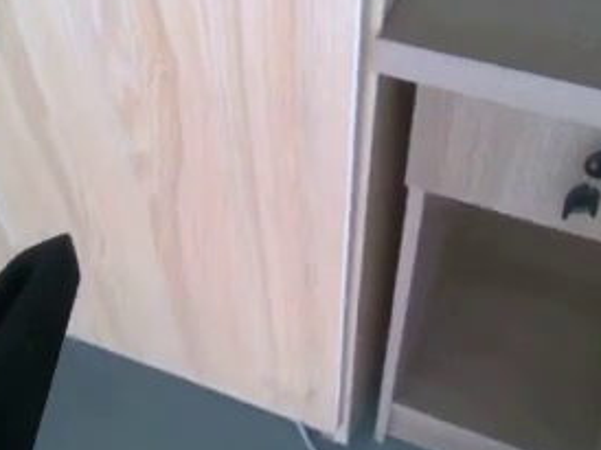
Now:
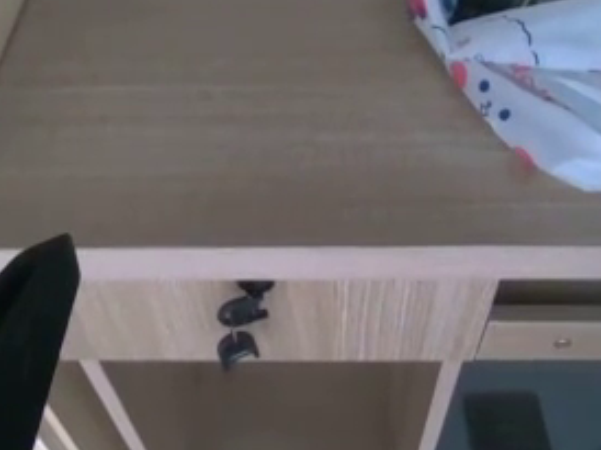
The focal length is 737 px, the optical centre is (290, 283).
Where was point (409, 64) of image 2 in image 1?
out of view
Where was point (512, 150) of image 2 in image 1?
out of view
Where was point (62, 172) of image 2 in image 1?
[491, 11]
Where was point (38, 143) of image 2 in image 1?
out of view
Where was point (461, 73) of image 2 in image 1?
out of view
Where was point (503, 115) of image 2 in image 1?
out of view
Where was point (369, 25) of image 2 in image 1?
out of view
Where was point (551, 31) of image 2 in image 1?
out of view
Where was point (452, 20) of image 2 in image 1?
out of view
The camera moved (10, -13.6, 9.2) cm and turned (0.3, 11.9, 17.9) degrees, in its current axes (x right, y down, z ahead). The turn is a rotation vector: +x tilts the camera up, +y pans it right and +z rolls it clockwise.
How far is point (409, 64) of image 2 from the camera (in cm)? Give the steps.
Same point in image 1: out of view, so can't triangulate
Depth ≈ 47.5 cm
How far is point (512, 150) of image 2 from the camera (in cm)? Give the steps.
Same point in image 1: out of view, so can't triangulate
Depth ≈ 42.9 cm
